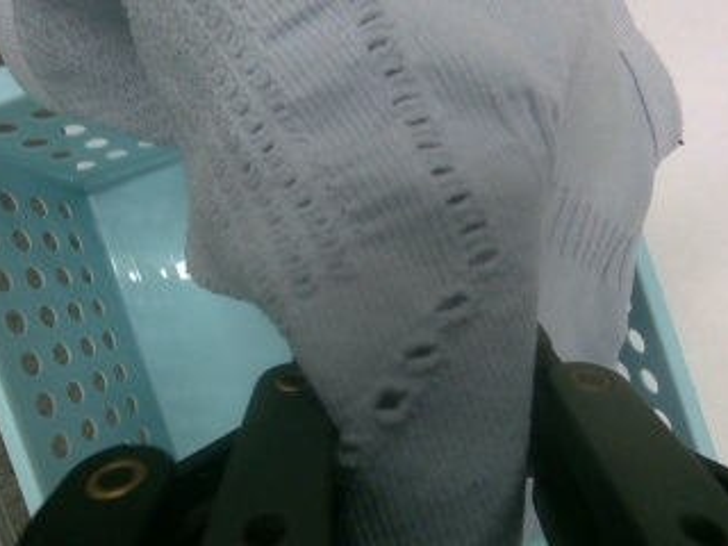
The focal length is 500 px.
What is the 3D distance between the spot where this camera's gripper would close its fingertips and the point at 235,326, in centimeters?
14.2

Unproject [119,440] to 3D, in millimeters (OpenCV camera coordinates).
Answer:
(-98, 67, 198)

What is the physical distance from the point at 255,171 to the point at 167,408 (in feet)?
0.647

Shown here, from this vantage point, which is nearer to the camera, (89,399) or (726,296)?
(89,399)

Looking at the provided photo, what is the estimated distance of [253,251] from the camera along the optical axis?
0.074 m

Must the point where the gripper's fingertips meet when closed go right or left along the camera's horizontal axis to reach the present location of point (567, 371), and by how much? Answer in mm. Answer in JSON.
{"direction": "right", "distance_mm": 21}

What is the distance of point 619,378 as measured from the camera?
0.075 m

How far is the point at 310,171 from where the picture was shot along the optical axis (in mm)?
70

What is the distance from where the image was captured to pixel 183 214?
0.235 metres

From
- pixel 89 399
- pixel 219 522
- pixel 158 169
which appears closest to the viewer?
pixel 219 522

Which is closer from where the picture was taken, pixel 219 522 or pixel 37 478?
pixel 219 522

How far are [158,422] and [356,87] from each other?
208 mm

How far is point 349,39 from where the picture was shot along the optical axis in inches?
2.77

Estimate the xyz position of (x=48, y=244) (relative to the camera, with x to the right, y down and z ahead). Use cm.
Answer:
(-12.6, -1.1, 19.6)

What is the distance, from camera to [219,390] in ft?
0.774

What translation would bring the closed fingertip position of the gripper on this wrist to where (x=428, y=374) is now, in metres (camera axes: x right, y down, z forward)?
(-0.001, 0.007, -0.044)

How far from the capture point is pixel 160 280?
0.234 m

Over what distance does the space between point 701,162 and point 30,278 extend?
301mm

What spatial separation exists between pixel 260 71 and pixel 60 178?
180 millimetres

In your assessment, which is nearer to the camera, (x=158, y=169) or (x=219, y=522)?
(x=219, y=522)

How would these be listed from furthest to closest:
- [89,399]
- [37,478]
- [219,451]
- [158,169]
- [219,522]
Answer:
1. [158,169]
2. [89,399]
3. [37,478]
4. [219,451]
5. [219,522]

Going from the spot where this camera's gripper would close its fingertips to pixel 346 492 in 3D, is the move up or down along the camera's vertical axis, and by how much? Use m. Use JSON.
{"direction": "down", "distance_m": 0.024}

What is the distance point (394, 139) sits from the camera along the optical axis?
2.71 inches

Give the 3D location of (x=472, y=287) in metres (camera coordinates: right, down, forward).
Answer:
(0.015, 0.002, 0.069)

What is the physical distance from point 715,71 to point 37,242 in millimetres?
316

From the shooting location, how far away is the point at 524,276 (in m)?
0.072

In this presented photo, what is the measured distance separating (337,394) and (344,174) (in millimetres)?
31
